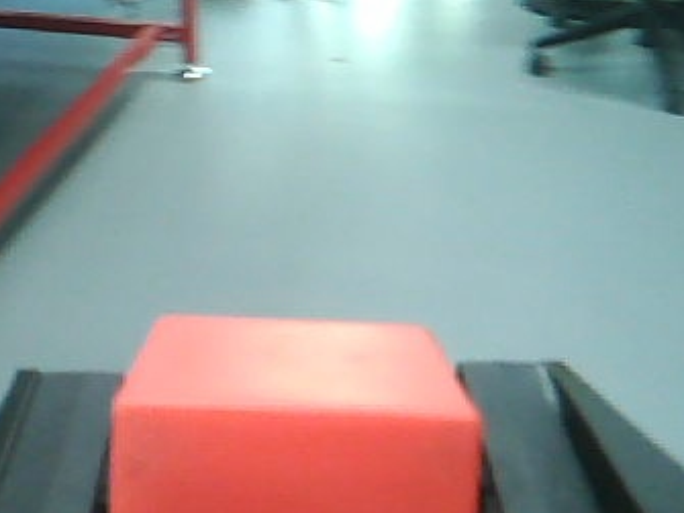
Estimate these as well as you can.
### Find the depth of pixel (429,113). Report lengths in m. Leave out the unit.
2.46

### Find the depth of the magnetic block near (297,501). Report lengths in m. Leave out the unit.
0.09

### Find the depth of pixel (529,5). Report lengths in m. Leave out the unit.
3.04

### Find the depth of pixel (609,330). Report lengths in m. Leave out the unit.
1.77

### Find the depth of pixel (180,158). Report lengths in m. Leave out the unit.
2.26

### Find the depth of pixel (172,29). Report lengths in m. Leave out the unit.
2.57

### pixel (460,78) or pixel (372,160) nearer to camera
pixel (372,160)

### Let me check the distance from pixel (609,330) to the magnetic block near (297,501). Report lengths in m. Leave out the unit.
1.74

